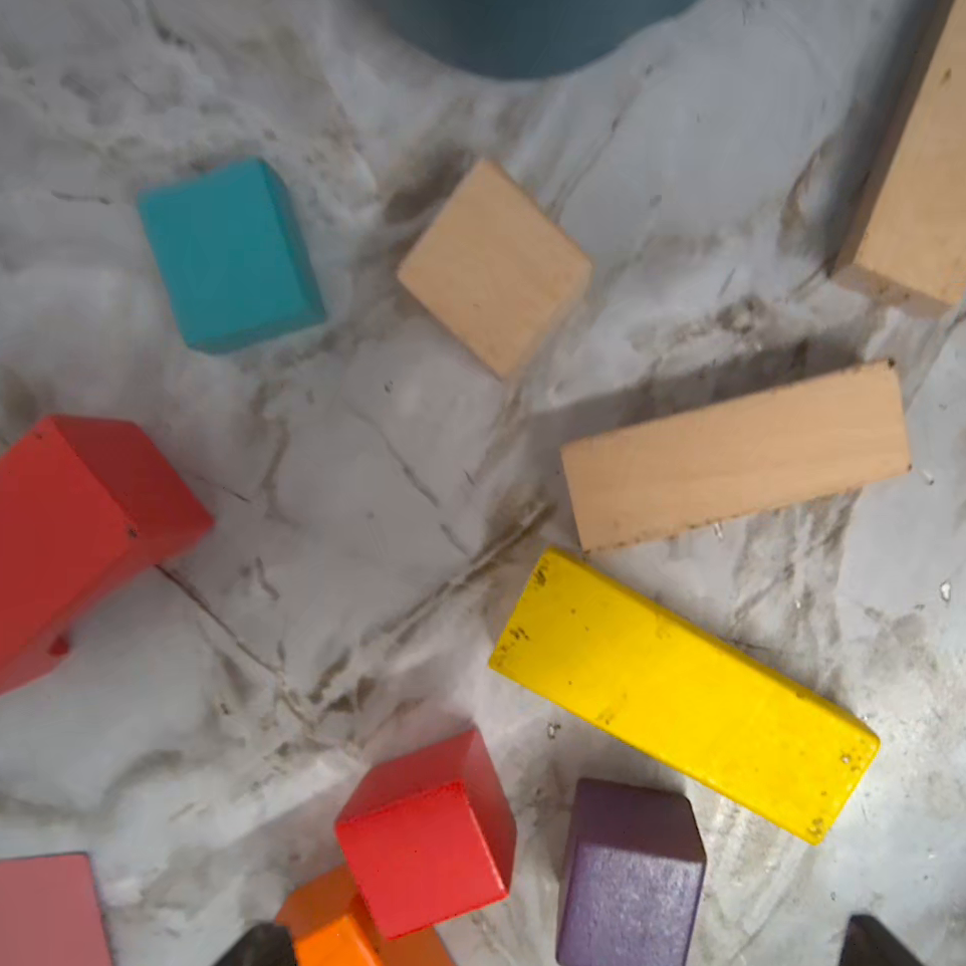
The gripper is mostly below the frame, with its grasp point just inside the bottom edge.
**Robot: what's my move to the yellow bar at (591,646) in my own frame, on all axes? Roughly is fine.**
Right 0.00 meters, up 0.00 meters, forward 0.07 meters.

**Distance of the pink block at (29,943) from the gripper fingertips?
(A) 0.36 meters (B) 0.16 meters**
B

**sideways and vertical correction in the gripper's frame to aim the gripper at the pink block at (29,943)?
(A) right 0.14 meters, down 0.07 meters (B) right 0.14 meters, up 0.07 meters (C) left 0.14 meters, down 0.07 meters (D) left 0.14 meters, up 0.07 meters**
C

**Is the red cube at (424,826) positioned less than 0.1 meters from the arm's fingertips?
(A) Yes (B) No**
A

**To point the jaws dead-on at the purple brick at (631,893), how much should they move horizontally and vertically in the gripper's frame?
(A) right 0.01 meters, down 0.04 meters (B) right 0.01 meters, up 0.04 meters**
A

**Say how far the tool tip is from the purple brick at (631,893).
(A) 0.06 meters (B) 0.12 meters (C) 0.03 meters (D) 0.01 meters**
A

